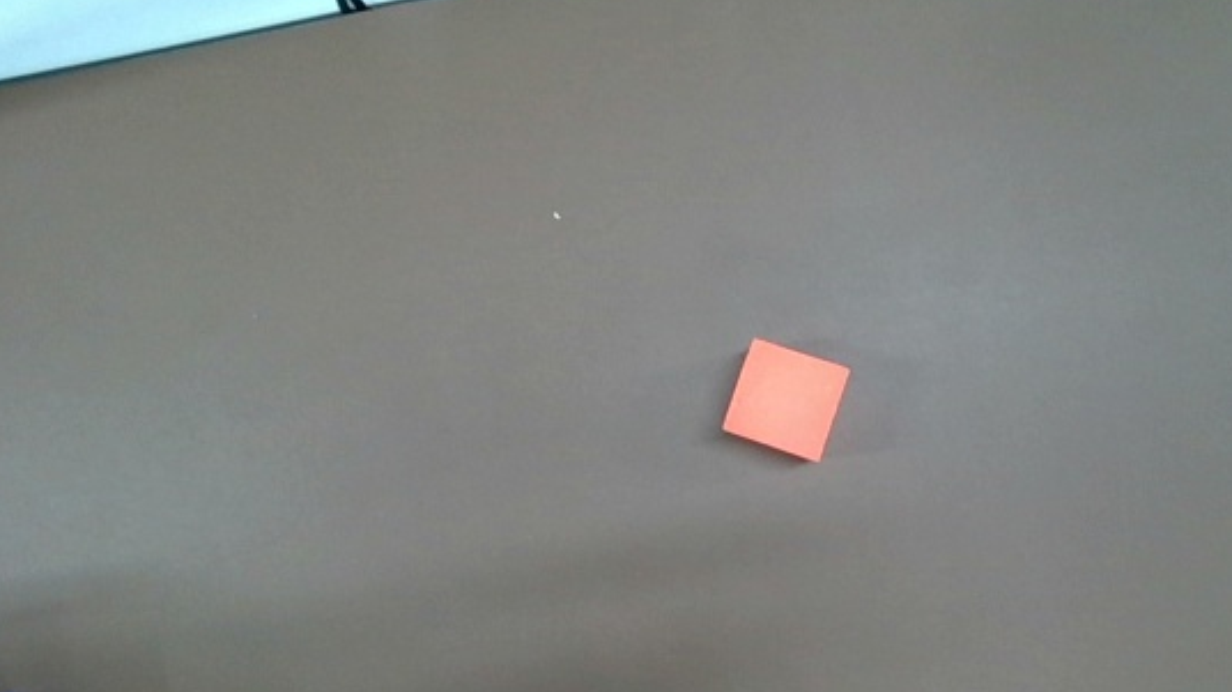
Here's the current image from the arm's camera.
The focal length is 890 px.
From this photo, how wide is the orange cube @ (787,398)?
6.5 cm
